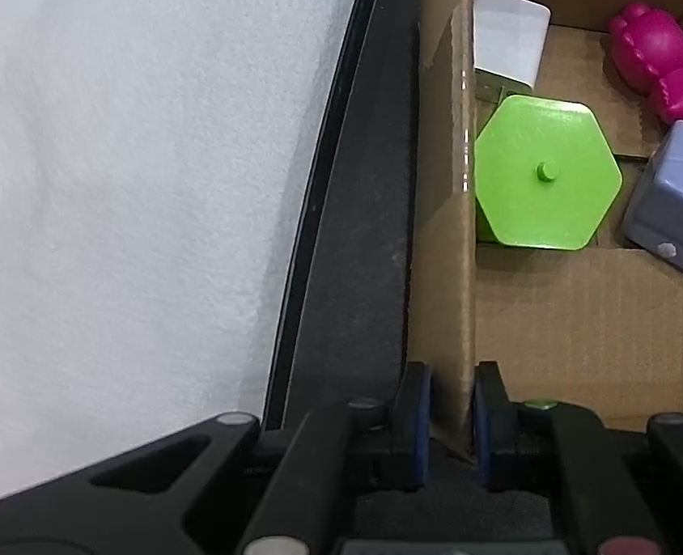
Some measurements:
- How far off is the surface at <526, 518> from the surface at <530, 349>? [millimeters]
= 68
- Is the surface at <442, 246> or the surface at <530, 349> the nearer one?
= surface at <442, 246>
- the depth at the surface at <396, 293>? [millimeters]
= 234
